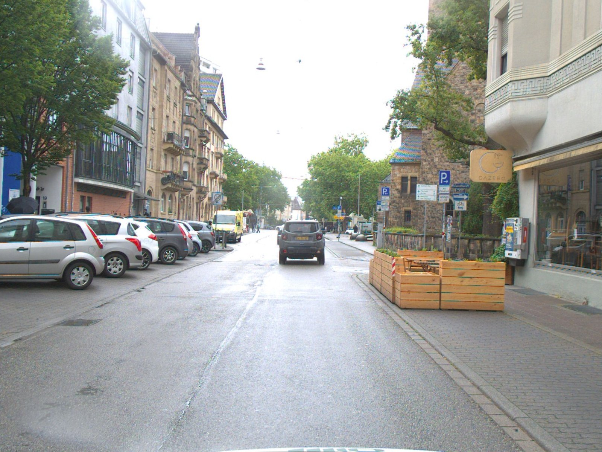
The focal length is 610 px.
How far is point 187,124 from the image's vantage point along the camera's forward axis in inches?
2772

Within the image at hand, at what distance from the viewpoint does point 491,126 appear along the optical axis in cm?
1717

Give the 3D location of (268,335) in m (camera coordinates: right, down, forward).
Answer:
(-0.45, 1.46, 8.51)

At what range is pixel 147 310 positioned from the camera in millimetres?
10924

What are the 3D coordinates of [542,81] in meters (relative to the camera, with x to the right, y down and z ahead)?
(6.02, -3.44, 15.09)

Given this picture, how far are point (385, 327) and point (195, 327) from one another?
293 cm

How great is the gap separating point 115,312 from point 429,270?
692 centimetres

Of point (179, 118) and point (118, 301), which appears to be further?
point (179, 118)

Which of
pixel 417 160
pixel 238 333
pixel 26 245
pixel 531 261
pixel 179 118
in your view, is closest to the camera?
pixel 238 333

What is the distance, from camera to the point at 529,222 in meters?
15.4

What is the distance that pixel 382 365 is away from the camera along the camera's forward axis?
22.1ft

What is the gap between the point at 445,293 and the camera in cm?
1147

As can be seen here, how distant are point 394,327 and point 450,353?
195 cm

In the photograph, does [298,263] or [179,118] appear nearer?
[298,263]

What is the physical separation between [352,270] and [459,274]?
31.3 feet

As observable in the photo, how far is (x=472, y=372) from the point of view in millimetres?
6469

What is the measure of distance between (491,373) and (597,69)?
8.67m

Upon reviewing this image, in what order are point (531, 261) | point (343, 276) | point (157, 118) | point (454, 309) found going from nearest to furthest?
1. point (454, 309)
2. point (531, 261)
3. point (343, 276)
4. point (157, 118)

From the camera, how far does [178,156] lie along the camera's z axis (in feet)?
213

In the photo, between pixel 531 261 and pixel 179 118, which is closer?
pixel 531 261

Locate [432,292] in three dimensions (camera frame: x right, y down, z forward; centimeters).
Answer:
(249, 120, 1148)

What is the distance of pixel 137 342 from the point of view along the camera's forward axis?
808 cm

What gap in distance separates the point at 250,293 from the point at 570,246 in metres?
7.76
